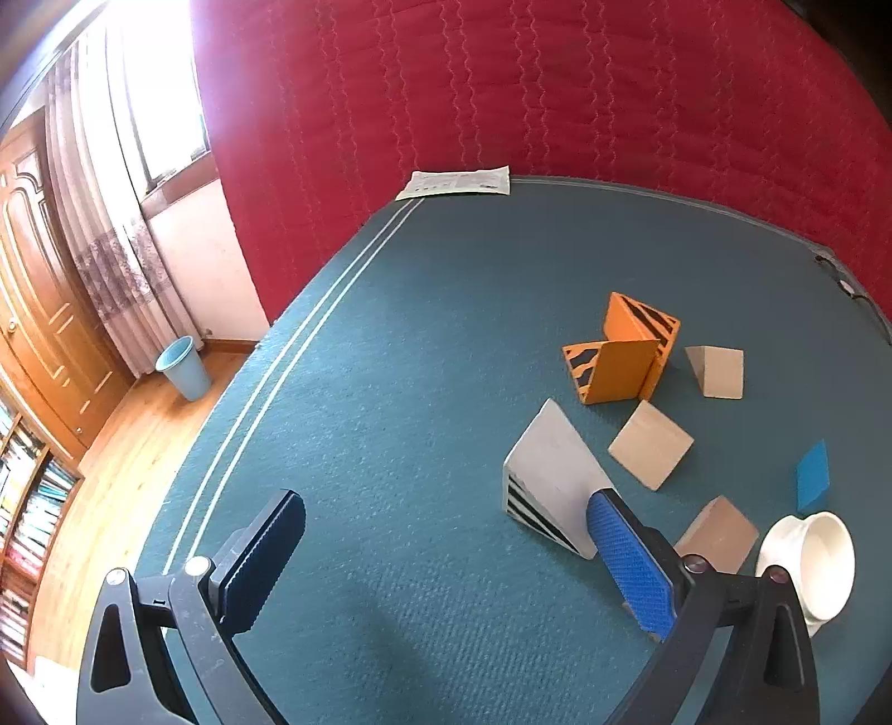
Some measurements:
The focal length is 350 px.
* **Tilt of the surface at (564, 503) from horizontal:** 41°
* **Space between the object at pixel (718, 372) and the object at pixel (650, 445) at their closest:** 0.048 metres
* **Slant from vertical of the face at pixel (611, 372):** 1°
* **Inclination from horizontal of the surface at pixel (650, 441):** 45°
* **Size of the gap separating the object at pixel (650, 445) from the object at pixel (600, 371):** 0.016 metres
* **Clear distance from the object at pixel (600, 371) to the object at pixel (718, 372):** 0.043 metres
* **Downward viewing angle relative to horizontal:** 44°
